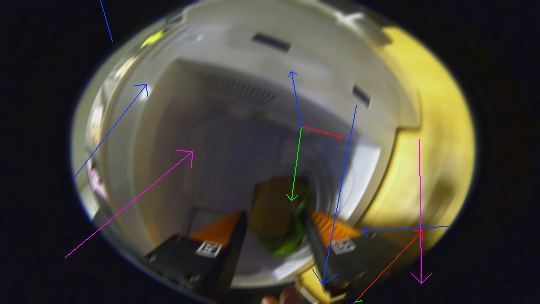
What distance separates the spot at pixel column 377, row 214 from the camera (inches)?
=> Looks like 5.1 inches.
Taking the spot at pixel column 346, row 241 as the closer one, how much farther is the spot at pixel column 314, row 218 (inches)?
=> By about 2.1 inches.
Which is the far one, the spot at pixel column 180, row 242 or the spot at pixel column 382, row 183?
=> The spot at pixel column 382, row 183.
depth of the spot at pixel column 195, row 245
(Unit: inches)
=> Depth: 2.4 inches.
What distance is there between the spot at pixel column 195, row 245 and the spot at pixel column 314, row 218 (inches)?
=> Roughly 4.2 inches in a straight line.
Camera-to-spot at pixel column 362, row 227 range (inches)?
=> Somewhere near 5.5 inches.
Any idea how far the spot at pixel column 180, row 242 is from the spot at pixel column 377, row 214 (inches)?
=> About 8.4 inches apart.
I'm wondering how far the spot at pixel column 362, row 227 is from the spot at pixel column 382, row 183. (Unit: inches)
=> roughly 3.0 inches
